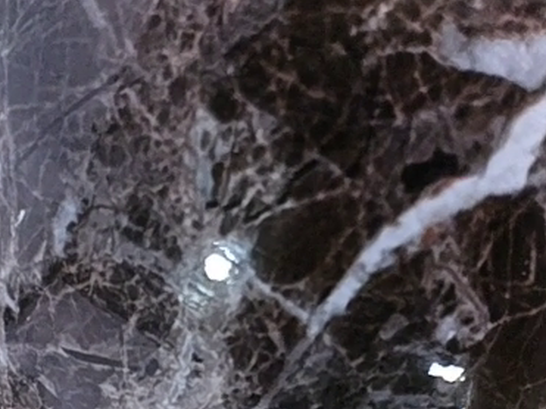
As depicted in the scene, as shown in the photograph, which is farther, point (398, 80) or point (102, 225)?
point (102, 225)

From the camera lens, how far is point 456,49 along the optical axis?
0.066 m

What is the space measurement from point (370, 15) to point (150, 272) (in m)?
0.059

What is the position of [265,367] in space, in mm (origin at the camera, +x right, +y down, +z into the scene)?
(-2, 31, 94)

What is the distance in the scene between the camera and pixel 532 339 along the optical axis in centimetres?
7.7

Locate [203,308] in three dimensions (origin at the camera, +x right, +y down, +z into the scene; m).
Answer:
(-0.013, 0.019, 0.092)

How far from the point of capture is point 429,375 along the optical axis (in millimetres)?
85

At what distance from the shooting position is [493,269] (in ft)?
0.247

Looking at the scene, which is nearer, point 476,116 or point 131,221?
point 476,116

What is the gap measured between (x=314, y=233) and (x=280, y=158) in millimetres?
13

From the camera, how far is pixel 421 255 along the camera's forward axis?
78 millimetres

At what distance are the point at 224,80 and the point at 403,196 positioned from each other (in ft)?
0.108

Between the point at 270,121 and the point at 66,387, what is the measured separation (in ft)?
0.278

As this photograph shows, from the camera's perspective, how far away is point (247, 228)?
0.084m

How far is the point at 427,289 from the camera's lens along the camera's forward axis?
0.080 metres

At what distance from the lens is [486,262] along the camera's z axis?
2.96 inches

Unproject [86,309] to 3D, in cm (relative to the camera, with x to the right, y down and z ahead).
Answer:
(-4.0, 2.2, 10.1)

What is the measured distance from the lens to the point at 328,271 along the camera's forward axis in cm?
8.3

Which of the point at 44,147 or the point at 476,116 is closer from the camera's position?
the point at 476,116

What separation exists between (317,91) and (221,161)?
0.019 m
